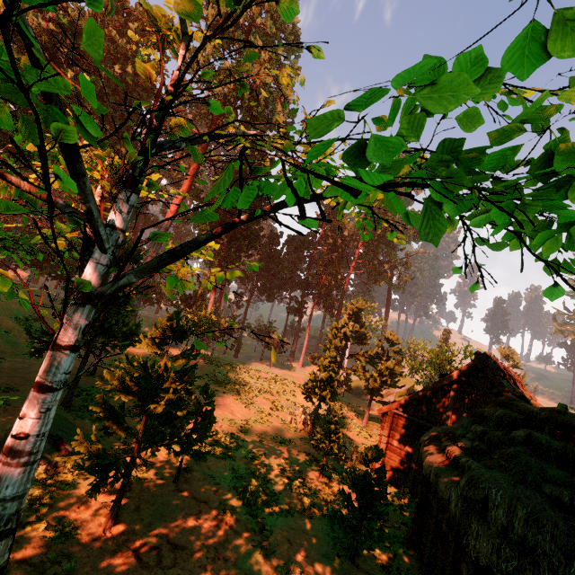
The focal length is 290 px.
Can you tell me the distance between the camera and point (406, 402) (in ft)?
53.5

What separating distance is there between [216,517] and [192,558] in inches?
69.3

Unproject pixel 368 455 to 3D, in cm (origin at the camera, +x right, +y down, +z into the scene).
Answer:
(279, 579, 988)

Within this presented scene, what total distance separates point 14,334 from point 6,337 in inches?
27.5

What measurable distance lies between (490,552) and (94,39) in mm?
10047

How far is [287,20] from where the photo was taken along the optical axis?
3.49 metres

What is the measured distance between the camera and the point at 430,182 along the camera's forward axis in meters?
3.48

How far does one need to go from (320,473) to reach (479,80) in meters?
16.5

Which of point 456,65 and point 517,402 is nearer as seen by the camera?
point 456,65

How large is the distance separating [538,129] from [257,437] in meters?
18.5

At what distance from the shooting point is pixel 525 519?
19.3 feet

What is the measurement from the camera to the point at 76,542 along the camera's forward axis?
7.38 meters

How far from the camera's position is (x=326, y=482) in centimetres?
1442

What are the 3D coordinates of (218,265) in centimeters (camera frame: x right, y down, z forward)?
(-889, -285, 3719)

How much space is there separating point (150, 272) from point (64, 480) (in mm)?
9770

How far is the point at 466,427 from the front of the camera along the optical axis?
10531 millimetres

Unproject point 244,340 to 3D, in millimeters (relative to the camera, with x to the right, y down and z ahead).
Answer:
(-9723, 11974, 65500)

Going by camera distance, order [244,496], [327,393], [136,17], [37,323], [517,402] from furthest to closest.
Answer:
1. [136,17]
2. [37,323]
3. [327,393]
4. [244,496]
5. [517,402]

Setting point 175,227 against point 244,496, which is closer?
point 244,496

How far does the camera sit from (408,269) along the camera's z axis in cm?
6056

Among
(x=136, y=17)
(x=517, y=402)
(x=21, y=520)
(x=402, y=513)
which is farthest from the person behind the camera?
(x=136, y=17)

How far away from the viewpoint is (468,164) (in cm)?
315

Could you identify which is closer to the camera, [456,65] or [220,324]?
[456,65]
